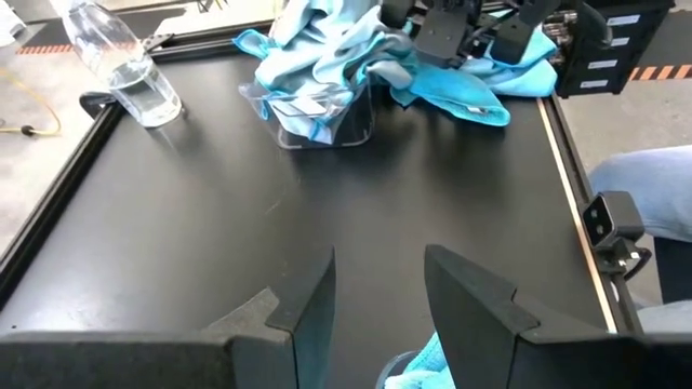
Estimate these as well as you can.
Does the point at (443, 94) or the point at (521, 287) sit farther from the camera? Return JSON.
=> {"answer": "point at (443, 94)"}
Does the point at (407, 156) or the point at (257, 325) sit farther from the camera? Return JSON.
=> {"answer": "point at (407, 156)"}
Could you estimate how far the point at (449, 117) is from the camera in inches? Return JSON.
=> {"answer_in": 19.4}
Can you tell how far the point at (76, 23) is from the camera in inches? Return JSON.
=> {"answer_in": 18.6}
